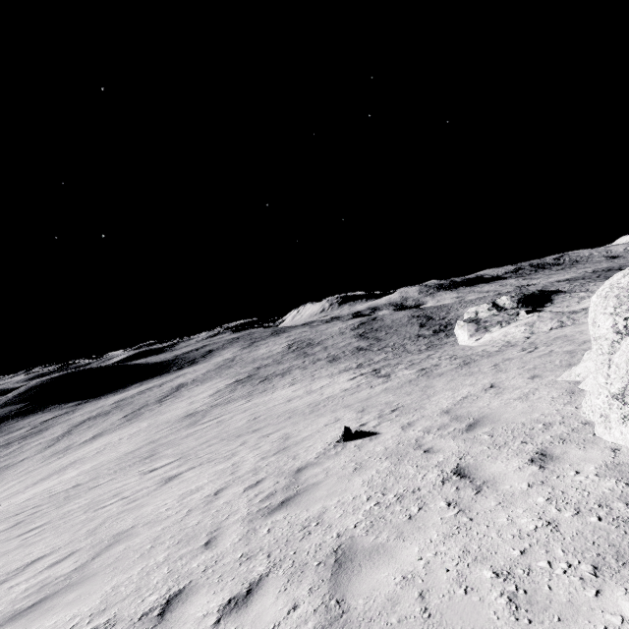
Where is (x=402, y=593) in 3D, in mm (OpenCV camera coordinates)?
(767, 2429, 2742)

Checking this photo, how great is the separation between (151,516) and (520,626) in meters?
8.06

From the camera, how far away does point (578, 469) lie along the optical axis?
3.70m

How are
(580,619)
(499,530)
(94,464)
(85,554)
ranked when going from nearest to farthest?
(580,619)
(499,530)
(85,554)
(94,464)

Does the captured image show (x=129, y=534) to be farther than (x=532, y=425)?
Yes

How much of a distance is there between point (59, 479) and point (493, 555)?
31639 millimetres

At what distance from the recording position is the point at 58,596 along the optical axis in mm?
5020

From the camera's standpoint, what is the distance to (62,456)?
43.0 m

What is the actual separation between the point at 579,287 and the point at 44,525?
87.6m

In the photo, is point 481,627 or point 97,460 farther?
point 97,460

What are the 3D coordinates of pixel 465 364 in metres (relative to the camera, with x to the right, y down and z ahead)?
(8.30, 2.73, 17.30)

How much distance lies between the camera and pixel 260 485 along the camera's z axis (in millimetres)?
7289

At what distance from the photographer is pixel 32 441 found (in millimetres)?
60500

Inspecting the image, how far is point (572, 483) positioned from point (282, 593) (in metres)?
3.36

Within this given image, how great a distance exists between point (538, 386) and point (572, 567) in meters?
6.63

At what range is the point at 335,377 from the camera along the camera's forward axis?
33656 mm

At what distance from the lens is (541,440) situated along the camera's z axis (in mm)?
4793

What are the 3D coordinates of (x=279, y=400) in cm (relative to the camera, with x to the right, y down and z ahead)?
(-300, 739, 2703)

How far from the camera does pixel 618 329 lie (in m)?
4.12

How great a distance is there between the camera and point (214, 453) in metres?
12.9

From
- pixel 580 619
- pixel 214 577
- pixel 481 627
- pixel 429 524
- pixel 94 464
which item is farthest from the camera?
pixel 94 464

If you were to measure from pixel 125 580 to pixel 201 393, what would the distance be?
55.5m
